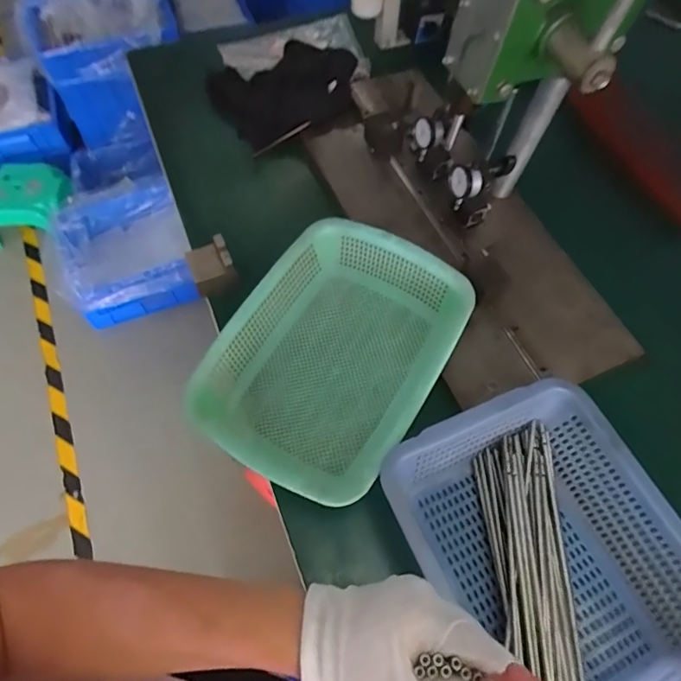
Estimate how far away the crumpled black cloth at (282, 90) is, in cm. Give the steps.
Endpoints: (223, 117), (355, 55)
Real span ≈ 22.9 cm
Apparent span = √((355 − 223)² + (117 − 55)²) = 146 px
Focal length ≈ 480 px
Depth = focal length × real span / apparent span = 480 × 22.9 / 146 = 75.3 cm
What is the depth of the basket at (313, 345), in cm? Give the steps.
Endpoints: (404, 239), (253, 470)
Real span ≈ 31.6 cm
Apparent span = √((404 − 253)² + (470 − 239)²) = 276 px
Depth = focal length × real span / apparent span = 480 × 31.6 / 276 = 55.0 cm
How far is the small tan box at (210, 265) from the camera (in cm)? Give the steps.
Endpoints: (202, 246), (222, 292)
Real span ≈ 6.4 cm
Apparent span = √((222 − 202)² + (292 − 246)²) = 50 px
Depth = focal length × real span / apparent span = 480 × 6.4 / 50 = 61.4 cm
